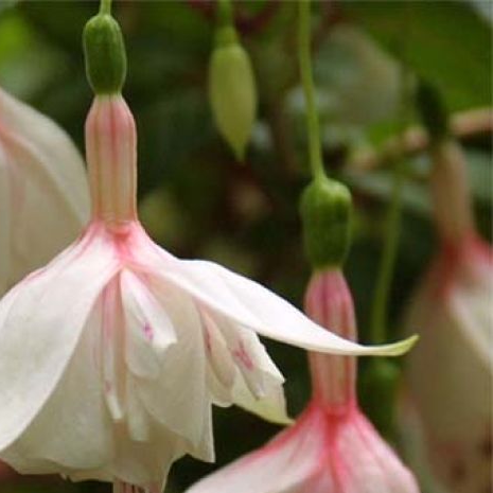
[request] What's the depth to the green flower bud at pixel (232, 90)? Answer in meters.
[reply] 0.355 m
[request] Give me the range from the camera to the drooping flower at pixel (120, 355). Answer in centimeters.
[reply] 31.0 cm
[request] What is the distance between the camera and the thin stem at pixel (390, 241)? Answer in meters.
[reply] 0.384 m
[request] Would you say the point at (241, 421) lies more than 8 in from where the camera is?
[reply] yes
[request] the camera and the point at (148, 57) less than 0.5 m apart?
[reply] yes
